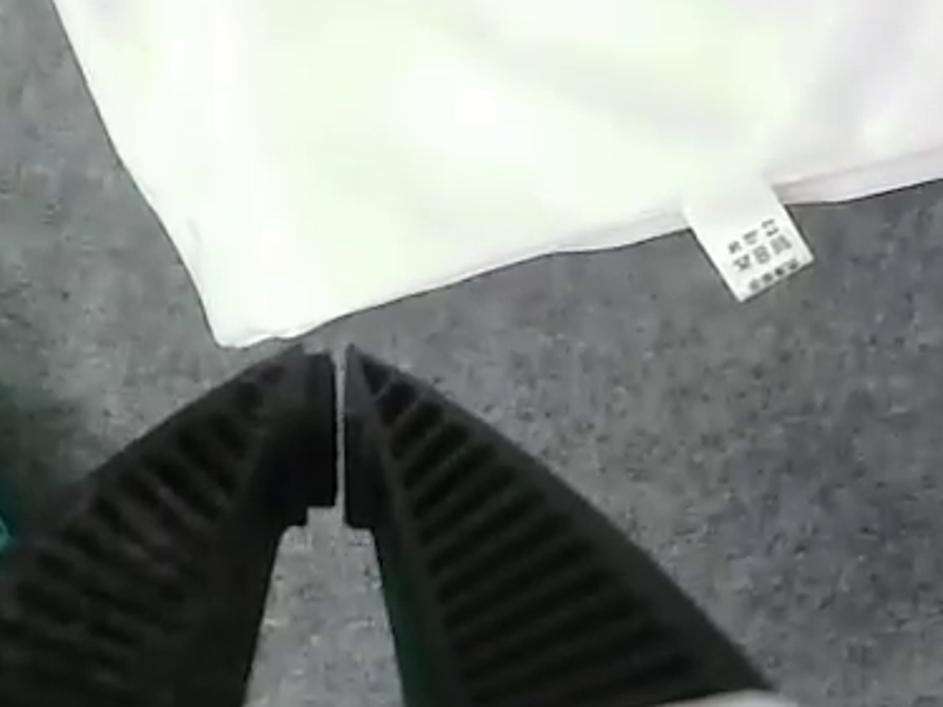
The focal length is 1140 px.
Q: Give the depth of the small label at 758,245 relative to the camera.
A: 18.2 cm from the camera.
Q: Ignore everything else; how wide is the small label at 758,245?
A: I'd estimate 1.4 cm.
